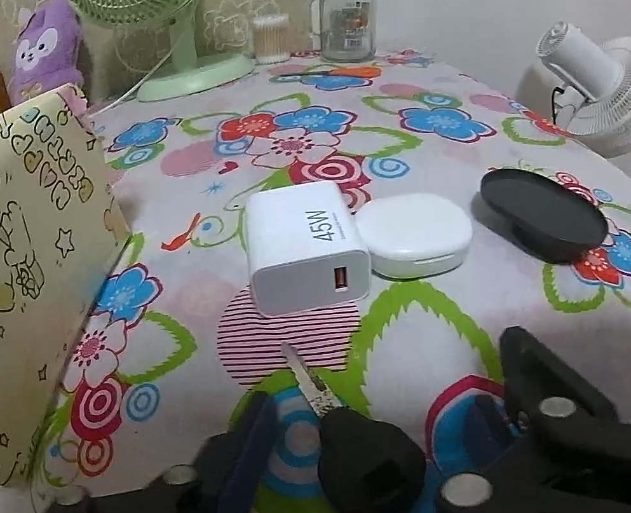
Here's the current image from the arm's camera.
What's the z-distance of point column 233, row 471 from the camera? In cm, please. Just the number. -> 7.2
What's the z-distance of point column 460, row 409 from the camera? In cm, please. Just the number. -> 11.8
What's the z-distance of point column 425, row 43 from the camera? In cm, please. Just the number. -> 64.1
What's the z-distance of point column 314, row 7 from the camera? In cm, please. Just the number. -> 57.0
What's the z-distance of point column 616, row 280 from the camera? In cm, please. Just the number. -> 15.5
What's the z-distance of point column 114, row 71 from the camera? In cm, please. Just the number. -> 55.7
How far does point column 527, row 243 lie from the point of view of this shot? In cm, please. Just the number. -> 17.4
Q: distance between point column 314, row 7 and point column 114, row 71? In cm, please. Just the number. -> 35.3
